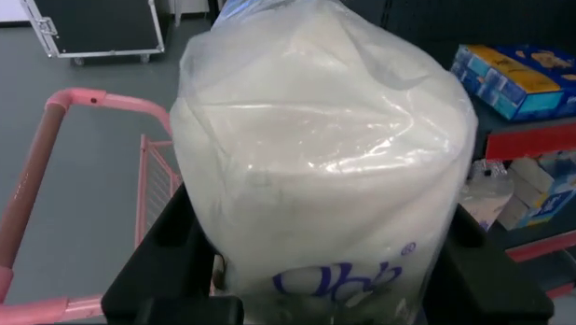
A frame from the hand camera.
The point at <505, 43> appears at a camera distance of 26.9 inches.
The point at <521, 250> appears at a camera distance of 29.9 inches.
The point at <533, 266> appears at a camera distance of 44.5 inches.
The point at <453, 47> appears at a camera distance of 25.0 inches.
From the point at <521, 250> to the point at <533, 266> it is 20.5 inches.
